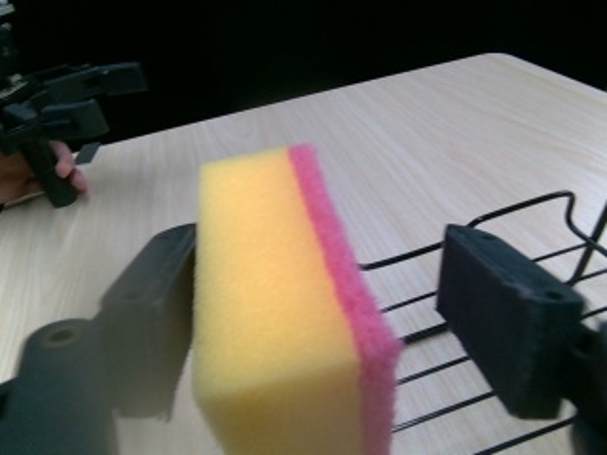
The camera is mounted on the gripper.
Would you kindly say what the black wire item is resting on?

It is resting on a light wood-look tabletop.

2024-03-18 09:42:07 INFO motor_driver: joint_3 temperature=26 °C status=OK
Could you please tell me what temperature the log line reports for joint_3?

The log line reports a temperature of 26 °C for joint_3.

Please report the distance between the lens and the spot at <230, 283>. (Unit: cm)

6.2 cm.

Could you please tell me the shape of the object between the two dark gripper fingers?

It is a rectangular block.

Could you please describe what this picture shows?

A yellow and pink sponge is between dark gripper fingers above a pale tabletop with a black wire rack, while a hand and another dark device are visible at the left.

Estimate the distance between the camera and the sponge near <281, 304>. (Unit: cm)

5.8 cm.

